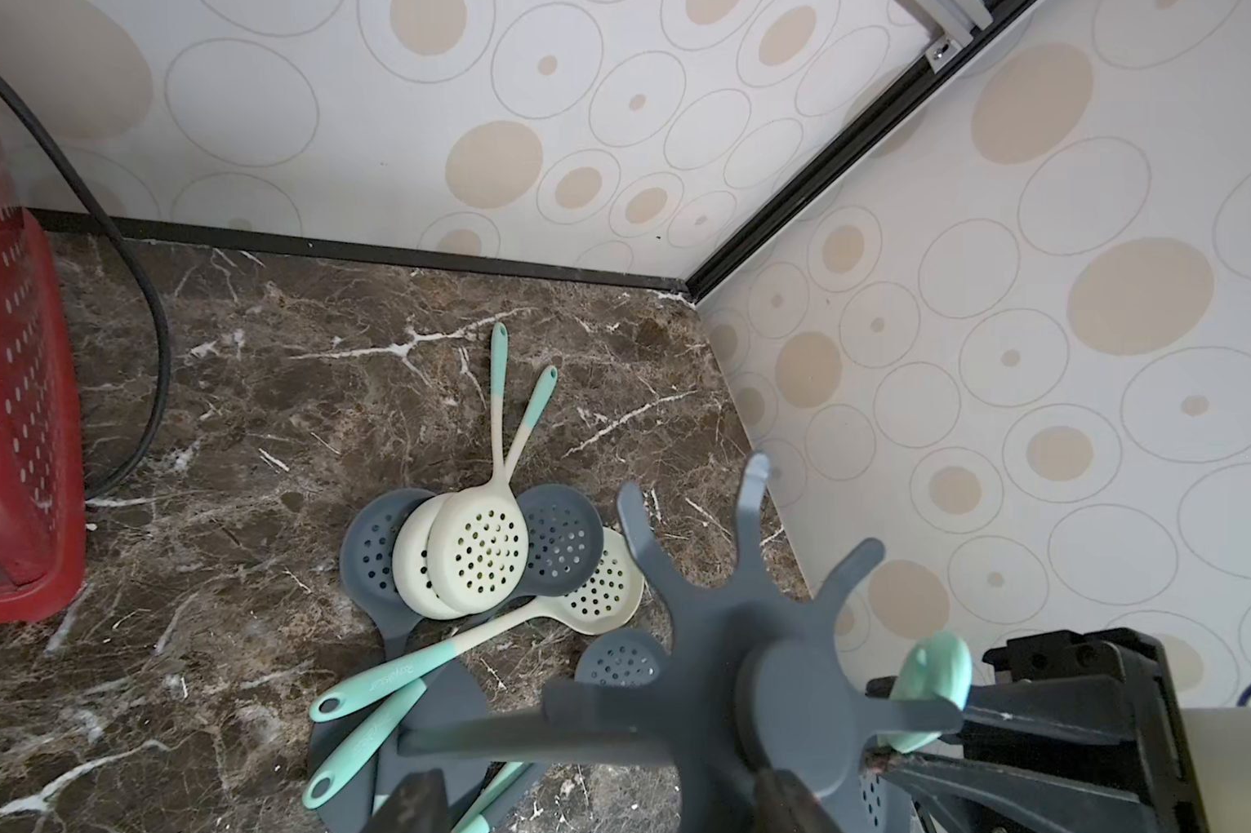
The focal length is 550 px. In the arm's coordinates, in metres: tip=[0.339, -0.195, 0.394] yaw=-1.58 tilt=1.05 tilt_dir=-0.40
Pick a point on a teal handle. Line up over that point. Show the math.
Teal handle: pixel (371, 733)
Spot straight below the gripper: (289, 783)
Offset right in the picture ~ 0.043 m
Offset up in the picture ~ 0.030 m
Picture right, in the arm's axes = (cos(yaw), sin(yaw)) = (cos(-1.58), sin(-1.58)) = (-0.009, -1.000)
Picture up, in the arm's axes = (-sin(yaw), cos(yaw)) = (1.000, -0.009)
Move = offset right * picture right + offset up * picture up = 0.043 * (-0.009, -1.000) + 0.030 * (1.000, -0.009) = (0.030, -0.043) m
Goal = tip + move = (0.339, -0.195) + (0.030, -0.043) = (0.369, -0.238) m
Distance to move = sqrt(0.030**2 + (-0.043)**2) = 0.052 m
Lined up already (within 0.02 m)? 0.052 >= 0.02, so no
